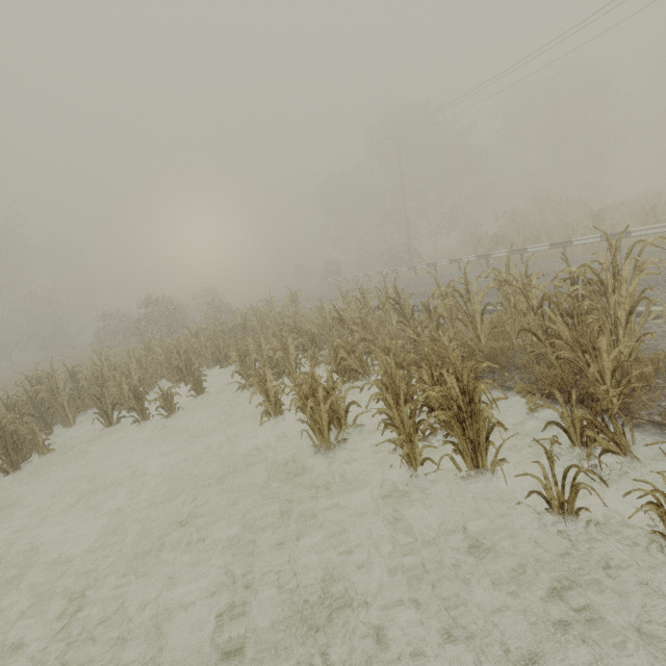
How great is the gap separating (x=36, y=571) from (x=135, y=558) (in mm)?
1781

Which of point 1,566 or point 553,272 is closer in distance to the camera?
point 1,566

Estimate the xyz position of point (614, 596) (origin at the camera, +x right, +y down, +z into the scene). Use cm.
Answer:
(249, 233, 295)

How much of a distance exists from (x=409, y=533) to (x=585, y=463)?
2.24 metres

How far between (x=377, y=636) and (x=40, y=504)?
7.74 m

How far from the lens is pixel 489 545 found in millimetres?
3709

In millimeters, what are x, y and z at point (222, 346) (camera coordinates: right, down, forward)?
(-4246, 498, 12758)

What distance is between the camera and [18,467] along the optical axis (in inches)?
321

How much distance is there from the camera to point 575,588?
309cm

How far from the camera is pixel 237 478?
6.33m

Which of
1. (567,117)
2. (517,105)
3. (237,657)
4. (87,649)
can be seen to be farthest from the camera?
(517,105)

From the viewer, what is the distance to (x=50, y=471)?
8.33 metres

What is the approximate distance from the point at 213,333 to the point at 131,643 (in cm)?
1176

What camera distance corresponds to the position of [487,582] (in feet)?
11.0

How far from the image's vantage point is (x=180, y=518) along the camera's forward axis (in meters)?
5.59

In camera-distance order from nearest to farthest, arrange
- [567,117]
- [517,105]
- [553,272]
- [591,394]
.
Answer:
[591,394] → [553,272] → [567,117] → [517,105]

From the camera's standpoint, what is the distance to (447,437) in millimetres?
4957

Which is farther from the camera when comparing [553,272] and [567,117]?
[567,117]

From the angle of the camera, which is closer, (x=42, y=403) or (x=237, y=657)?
(x=237, y=657)

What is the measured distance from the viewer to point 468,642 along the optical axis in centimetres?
290

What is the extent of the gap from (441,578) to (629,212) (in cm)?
2698
